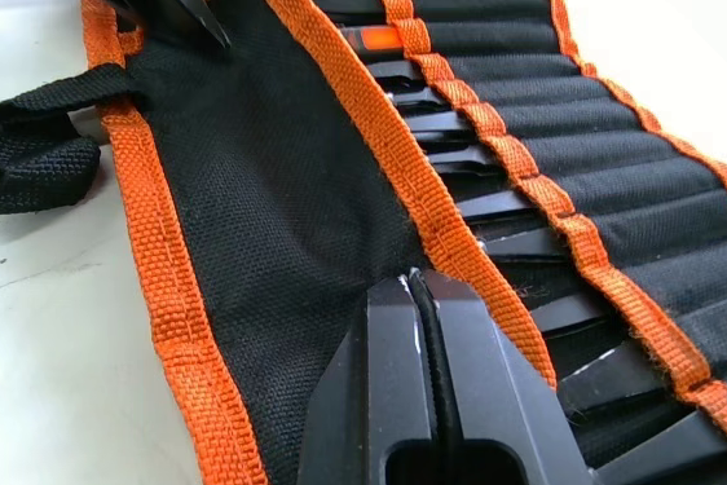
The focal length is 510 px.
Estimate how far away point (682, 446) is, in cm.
9.2
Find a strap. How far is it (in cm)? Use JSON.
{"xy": [25, 153], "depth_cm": 11.1}
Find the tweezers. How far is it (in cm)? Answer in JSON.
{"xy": [516, 198], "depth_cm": 13.2}
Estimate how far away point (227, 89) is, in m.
0.14
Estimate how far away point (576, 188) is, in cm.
13.8
